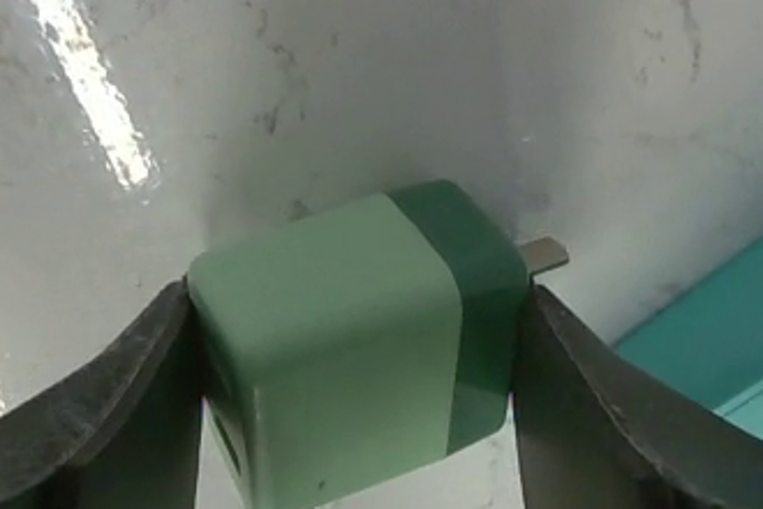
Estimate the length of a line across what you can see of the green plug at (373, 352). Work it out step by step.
Physical size ≈ 4.2 cm
Endpoints: (326, 214), (413, 468)
Size in pixels = √((413 - 326)² + (468 - 214)²) = 268 px
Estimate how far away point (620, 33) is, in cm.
13.7
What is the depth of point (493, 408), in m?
0.143
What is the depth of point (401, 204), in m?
0.140
